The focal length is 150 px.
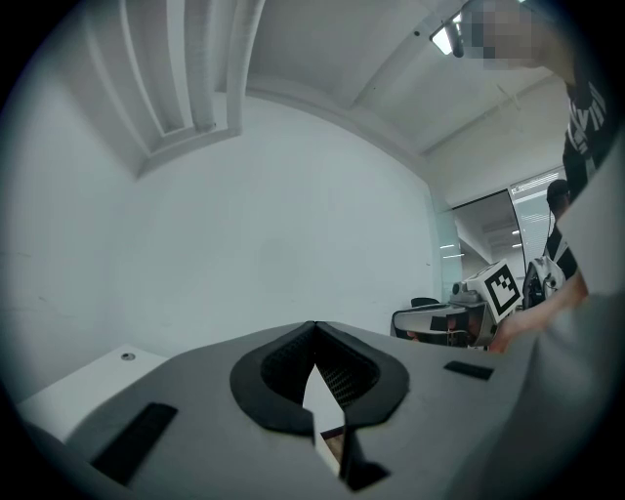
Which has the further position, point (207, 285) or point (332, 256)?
point (332, 256)

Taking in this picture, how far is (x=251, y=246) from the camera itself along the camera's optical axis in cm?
67.8

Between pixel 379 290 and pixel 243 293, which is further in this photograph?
pixel 379 290

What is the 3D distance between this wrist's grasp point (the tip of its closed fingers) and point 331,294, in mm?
721

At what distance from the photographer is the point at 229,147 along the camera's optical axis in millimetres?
701

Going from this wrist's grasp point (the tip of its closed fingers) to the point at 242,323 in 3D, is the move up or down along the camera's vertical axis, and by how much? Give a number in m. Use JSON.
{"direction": "down", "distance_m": 0.287}

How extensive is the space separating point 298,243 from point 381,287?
0.645 metres

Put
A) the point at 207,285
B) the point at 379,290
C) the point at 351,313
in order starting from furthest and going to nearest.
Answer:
the point at 379,290 > the point at 351,313 > the point at 207,285

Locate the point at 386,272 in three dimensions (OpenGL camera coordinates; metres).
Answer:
(0.520, -0.163, -0.987)

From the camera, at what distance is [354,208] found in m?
0.967

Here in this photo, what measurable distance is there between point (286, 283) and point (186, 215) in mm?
604

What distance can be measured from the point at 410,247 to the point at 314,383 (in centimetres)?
124.7

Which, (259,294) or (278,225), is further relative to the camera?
(278,225)

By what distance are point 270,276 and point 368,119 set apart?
7.265 ft

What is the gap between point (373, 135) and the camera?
1538mm

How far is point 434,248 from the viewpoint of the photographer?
1.350m

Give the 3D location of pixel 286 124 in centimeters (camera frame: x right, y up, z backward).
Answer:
(-19.8, 92.6, -88.0)

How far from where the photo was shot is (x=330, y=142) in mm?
1005

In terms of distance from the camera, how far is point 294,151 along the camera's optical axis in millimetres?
861

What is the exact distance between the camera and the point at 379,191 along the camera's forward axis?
110.9 centimetres

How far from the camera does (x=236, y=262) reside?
640mm

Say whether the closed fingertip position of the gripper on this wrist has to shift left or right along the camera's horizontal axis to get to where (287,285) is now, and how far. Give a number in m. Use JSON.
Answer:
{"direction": "left", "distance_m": 0.137}

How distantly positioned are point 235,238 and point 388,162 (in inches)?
60.21

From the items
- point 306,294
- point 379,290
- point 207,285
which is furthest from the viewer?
point 379,290

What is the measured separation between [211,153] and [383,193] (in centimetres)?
126.5

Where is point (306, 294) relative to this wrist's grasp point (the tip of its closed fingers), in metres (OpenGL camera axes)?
(-0.046, -0.176, -0.633)

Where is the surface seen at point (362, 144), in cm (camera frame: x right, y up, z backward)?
(46.0, 99.5, -116.5)
